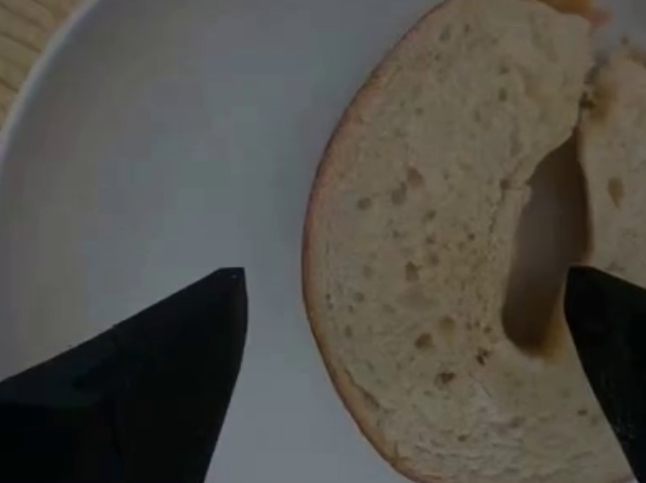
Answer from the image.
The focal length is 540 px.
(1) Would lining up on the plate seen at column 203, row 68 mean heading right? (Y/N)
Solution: N.
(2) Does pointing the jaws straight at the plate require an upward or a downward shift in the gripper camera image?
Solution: up
